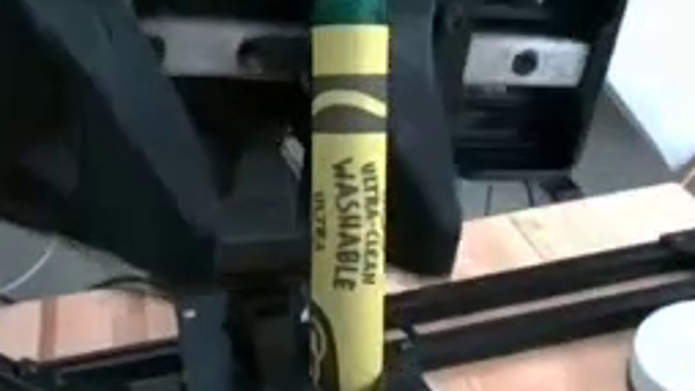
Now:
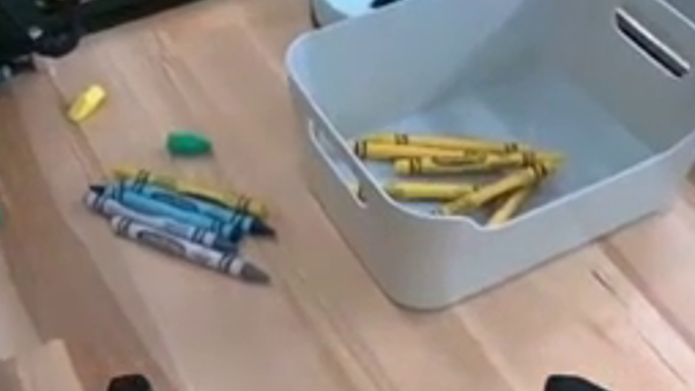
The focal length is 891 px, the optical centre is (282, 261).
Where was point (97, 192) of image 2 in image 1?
out of view
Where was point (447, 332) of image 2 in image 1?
out of view
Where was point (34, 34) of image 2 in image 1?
hidden
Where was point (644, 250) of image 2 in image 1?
out of view
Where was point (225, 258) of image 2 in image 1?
out of view
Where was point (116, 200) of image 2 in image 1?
out of view
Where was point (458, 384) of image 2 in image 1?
out of view
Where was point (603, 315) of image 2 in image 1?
out of view
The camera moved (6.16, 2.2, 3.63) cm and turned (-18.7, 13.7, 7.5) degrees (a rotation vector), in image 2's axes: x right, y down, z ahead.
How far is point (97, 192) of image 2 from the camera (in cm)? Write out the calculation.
Same point in image 1: out of view, so can't triangulate
Estimated depth: about 48.7 cm
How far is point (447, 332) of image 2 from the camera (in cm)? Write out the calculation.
Same point in image 1: out of view, so can't triangulate
Estimated depth: about 43.1 cm
